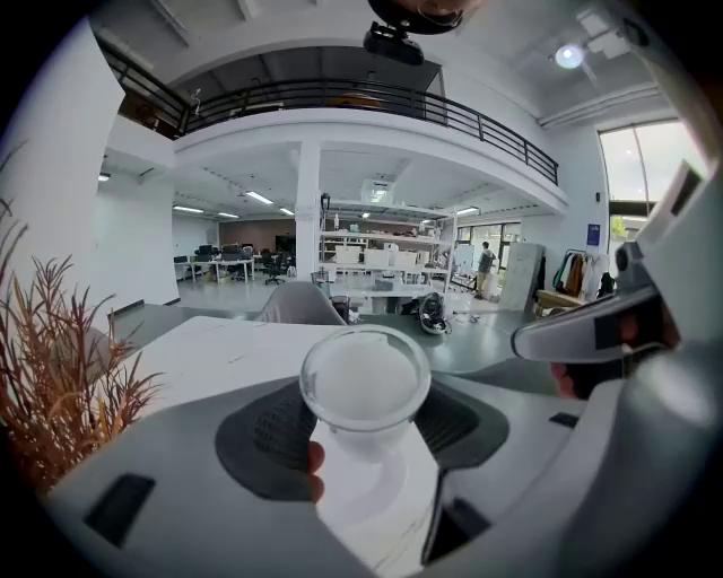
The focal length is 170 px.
(1) how far the spot at 496,379 from the spot at 250,366
[m]
Solution: 0.63 m
(2) closer one? the spot at 215,259 / the spot at 367,186
Solution: The spot at 367,186
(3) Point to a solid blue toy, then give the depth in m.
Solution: Not in this picture
(4) Locate the cup with one point.
Solution: 363,383
